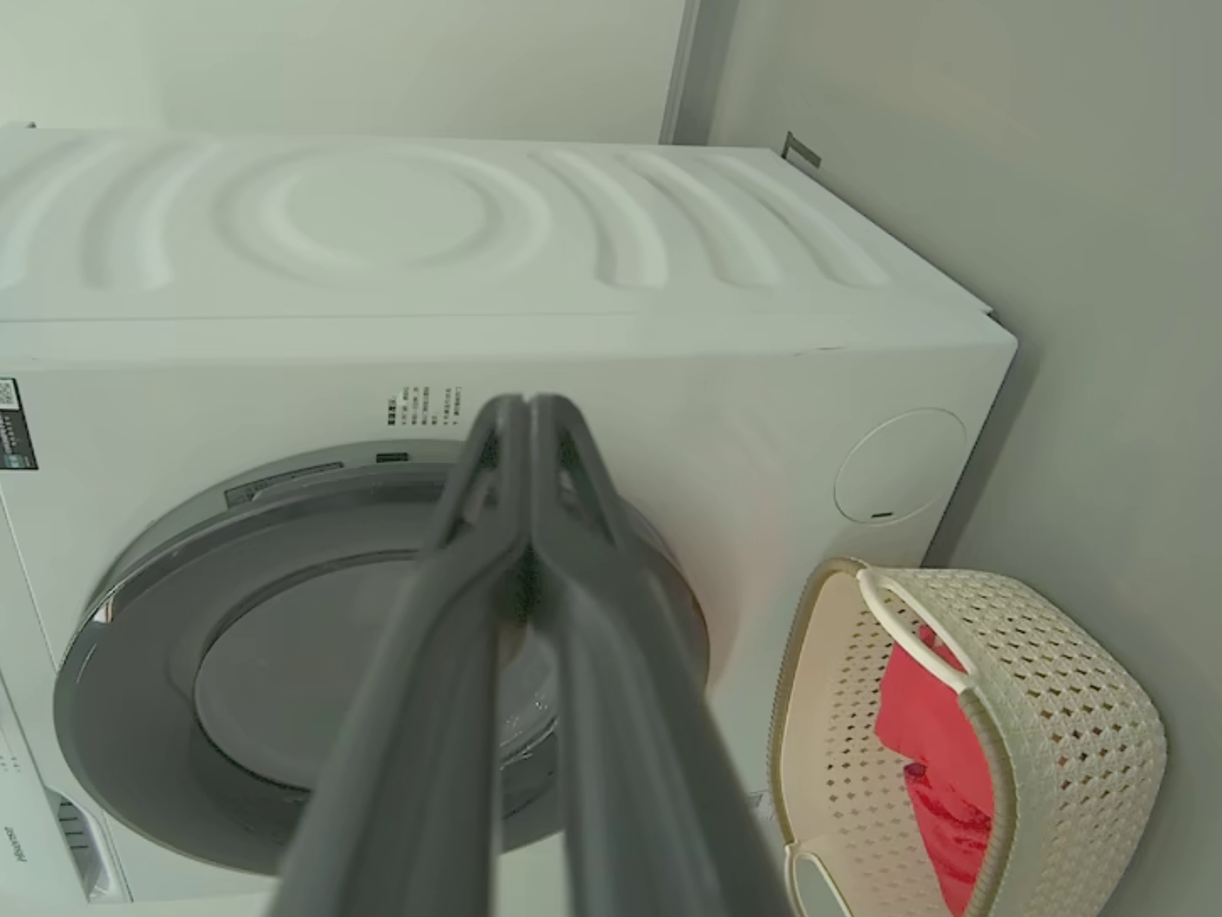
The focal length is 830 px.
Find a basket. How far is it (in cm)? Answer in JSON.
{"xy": [1065, 720], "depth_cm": 41.6}
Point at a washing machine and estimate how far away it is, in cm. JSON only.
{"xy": [129, 377], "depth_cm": 47.4}
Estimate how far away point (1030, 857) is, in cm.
41.4
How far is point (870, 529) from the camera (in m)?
0.57
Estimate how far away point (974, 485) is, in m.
0.62
